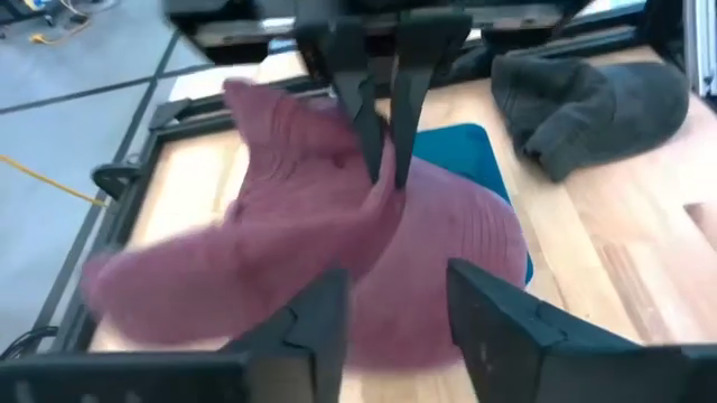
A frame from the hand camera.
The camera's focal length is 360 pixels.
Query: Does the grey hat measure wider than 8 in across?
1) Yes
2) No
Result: 2
